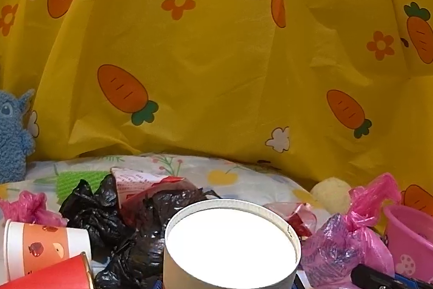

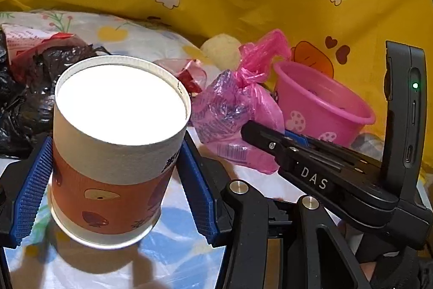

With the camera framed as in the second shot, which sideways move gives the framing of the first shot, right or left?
left
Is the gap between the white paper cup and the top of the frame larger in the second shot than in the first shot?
no
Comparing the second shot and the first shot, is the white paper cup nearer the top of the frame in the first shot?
no
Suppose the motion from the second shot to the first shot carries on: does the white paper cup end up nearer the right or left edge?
right
